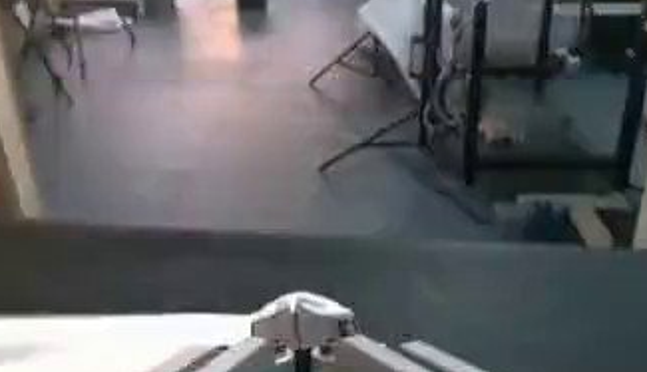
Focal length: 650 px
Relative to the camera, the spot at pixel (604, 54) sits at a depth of 366.1 cm.
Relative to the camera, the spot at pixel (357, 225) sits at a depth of 206.1 cm.
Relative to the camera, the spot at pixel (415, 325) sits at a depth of 38.4 cm.
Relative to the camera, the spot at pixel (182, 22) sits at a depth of 472.5 cm.
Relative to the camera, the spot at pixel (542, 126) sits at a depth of 280.2 cm.
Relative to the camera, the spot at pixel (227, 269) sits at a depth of 43.4 cm.
